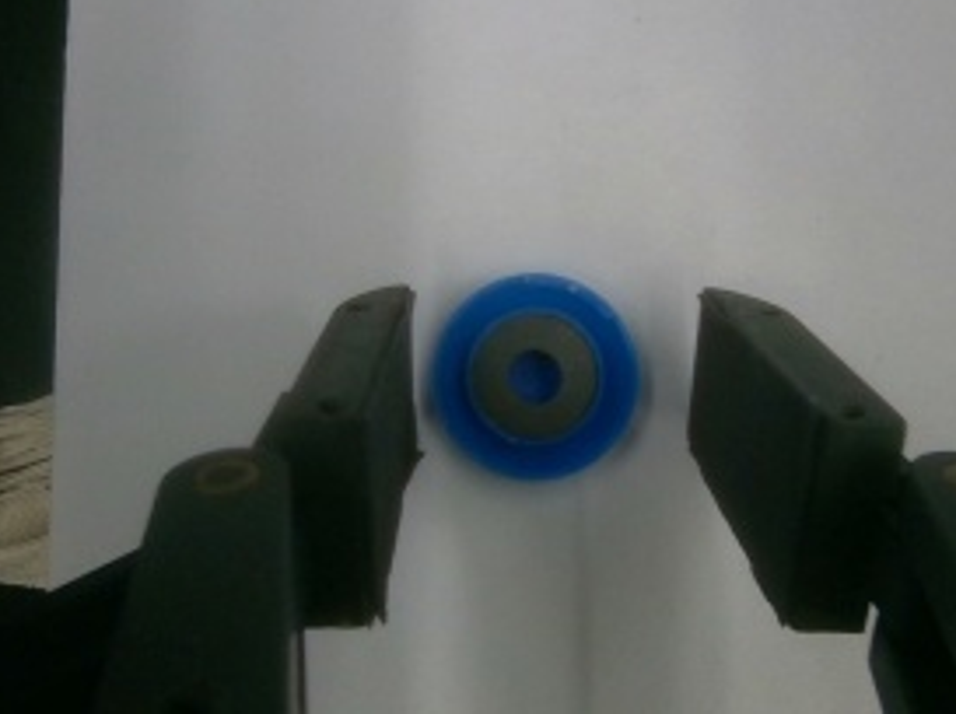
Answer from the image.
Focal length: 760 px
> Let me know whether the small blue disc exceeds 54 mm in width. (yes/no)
no
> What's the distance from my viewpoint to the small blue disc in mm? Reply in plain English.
Its depth is about 114 mm.
